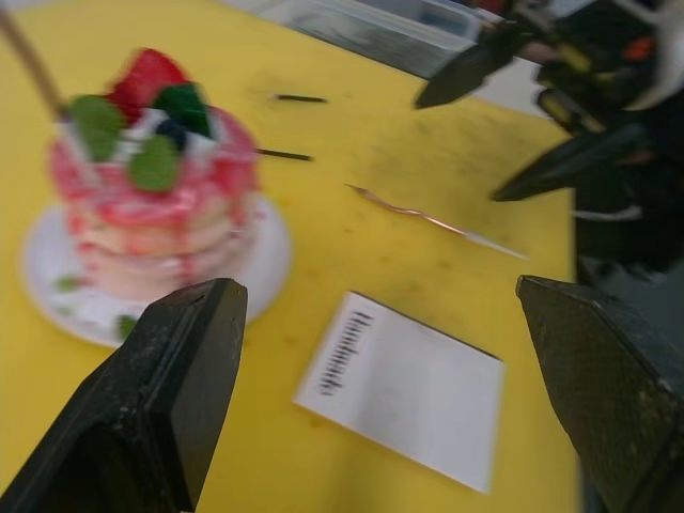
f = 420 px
the spot at (136, 125) depth - 15 cm.
estimated depth of the cake @ (150, 202) - 15 cm.
the spot at (173, 74) camera depth - 18 cm.
sensor-to-spot at (327, 320) distance - 22 cm.
the spot at (498, 372) range from camera - 21 cm.
which nearer the spot at (346, 251) vs the spot at (88, 269) - The spot at (88, 269).
distance from the cake @ (150, 202) to the spot at (498, 372) - 18 cm.
